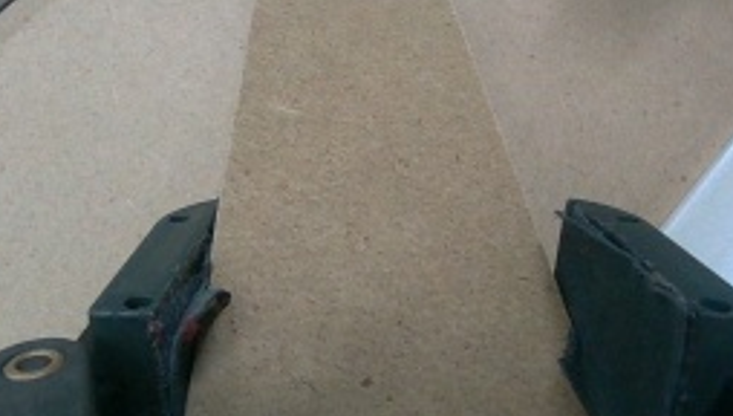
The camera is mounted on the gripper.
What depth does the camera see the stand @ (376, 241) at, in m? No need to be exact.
0.10 m
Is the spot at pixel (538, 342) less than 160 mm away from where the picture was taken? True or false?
true
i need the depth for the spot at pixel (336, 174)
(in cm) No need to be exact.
12 cm
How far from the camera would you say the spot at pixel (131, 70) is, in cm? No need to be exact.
18 cm
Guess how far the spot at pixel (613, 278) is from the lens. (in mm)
86 mm
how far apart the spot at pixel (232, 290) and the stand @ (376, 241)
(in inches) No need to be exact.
1 in
